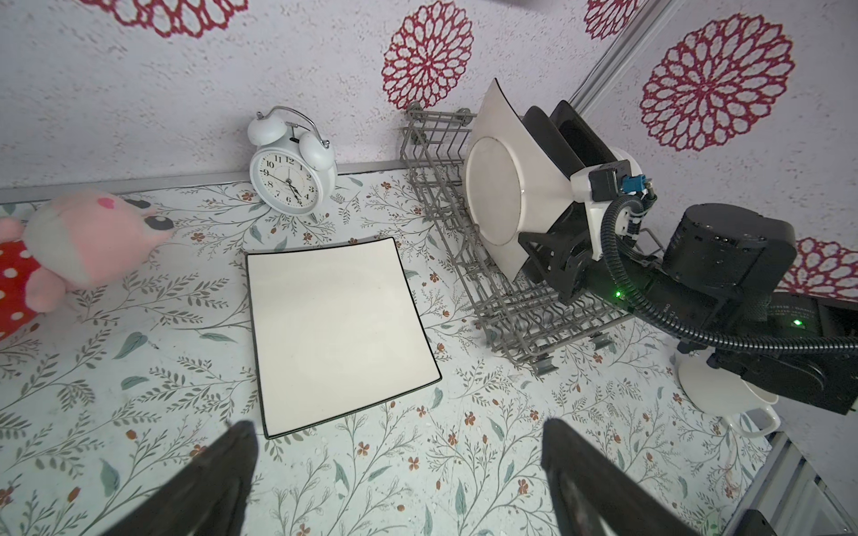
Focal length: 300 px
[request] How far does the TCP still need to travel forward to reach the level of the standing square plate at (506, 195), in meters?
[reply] 0.368 m.
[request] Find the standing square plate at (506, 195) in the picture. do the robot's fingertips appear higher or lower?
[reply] Lower.
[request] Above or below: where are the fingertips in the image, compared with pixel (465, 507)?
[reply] Above.
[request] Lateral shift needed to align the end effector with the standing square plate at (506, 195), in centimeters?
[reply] 15.5 cm to the right.
